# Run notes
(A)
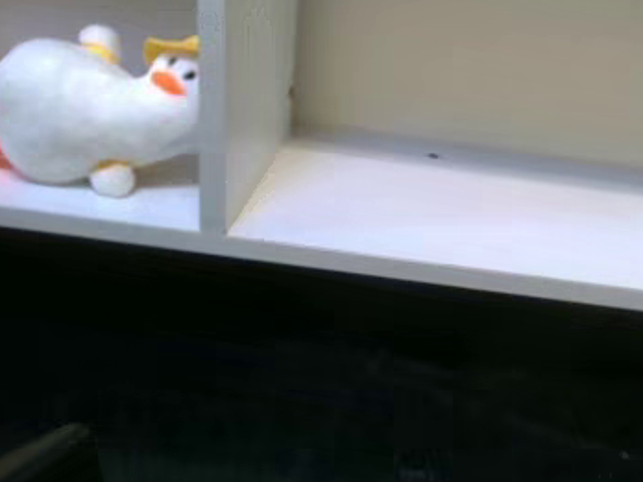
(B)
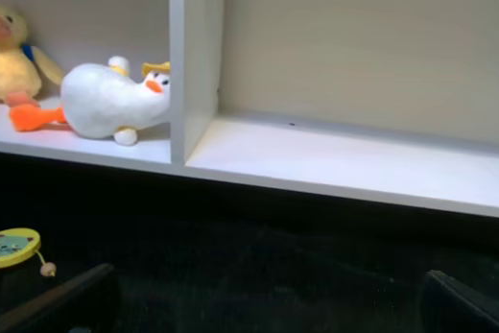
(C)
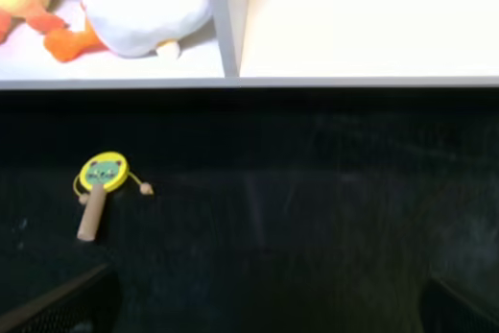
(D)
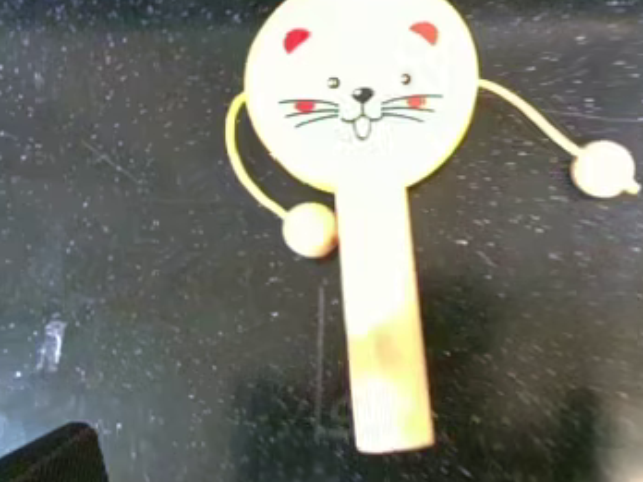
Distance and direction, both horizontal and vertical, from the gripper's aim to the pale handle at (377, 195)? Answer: Left by 0.4 centimetres, up by 2.9 centimetres.
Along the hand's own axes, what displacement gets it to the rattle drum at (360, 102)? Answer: Left by 0.8 centimetres, up by 4.4 centimetres, forward by 5.8 centimetres.
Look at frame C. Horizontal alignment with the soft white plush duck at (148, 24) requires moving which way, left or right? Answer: Left.
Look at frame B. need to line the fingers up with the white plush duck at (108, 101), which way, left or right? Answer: Left.
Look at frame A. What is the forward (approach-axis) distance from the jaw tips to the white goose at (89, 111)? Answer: Roughly 23.1 centimetres.
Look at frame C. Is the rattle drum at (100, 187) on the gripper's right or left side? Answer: Left.
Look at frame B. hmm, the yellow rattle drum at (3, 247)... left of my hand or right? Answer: Left.
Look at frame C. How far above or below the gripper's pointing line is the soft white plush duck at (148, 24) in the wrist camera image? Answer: Up by 6.3 centimetres.
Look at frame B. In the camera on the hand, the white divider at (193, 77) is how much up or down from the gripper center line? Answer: Up by 1.6 centimetres.
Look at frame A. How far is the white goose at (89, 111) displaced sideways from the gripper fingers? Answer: Left by 15.7 centimetres.
